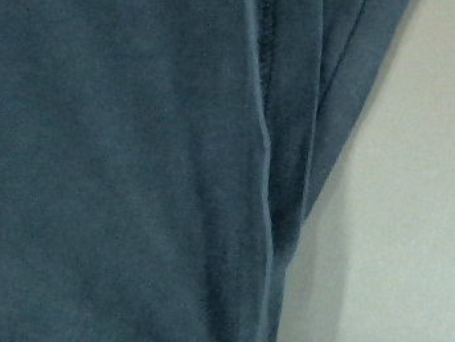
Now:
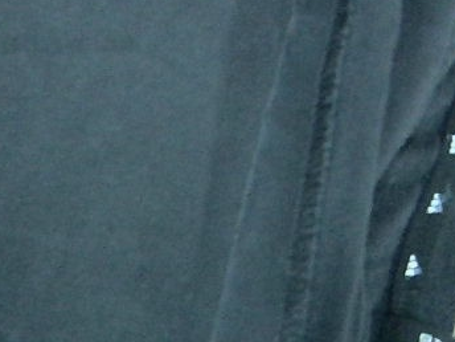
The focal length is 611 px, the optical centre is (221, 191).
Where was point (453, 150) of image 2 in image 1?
out of view
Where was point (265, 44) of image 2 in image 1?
out of view
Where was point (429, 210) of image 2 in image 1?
out of view
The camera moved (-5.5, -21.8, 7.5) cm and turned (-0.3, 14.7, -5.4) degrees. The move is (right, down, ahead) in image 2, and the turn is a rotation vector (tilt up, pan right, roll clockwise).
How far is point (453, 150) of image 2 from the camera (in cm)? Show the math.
In image 1: out of view, so can't triangulate
Estimated depth ≈ 18.5 cm
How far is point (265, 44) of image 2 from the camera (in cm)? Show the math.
In image 1: out of view, so can't triangulate
Estimated depth ≈ 17.8 cm
